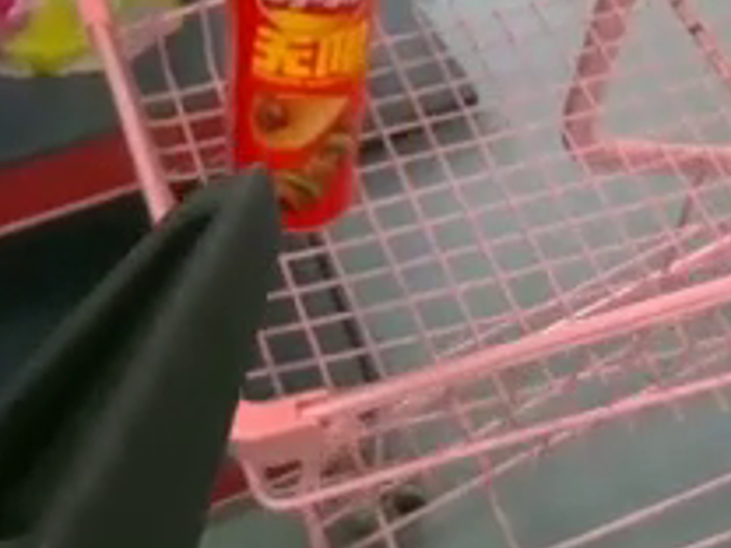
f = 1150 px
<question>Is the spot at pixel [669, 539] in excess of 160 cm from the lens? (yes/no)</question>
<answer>No</answer>
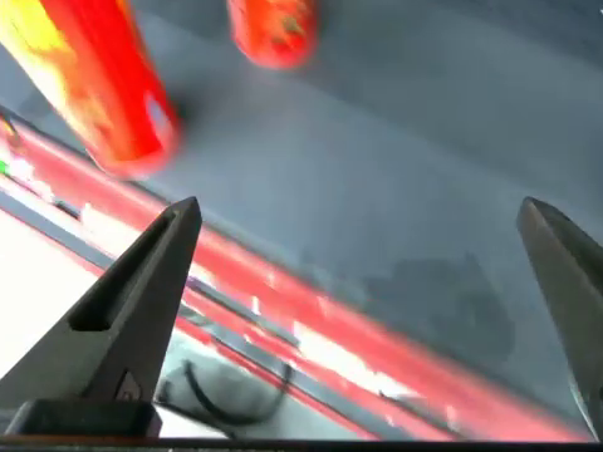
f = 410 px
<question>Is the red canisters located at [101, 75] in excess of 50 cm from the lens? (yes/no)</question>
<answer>No</answer>
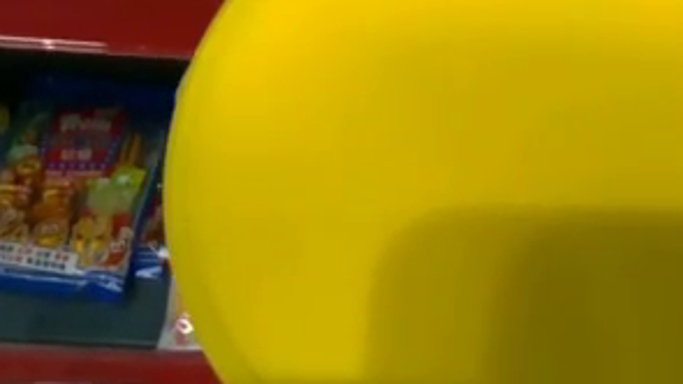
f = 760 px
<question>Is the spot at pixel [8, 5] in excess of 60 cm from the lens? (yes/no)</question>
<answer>No</answer>
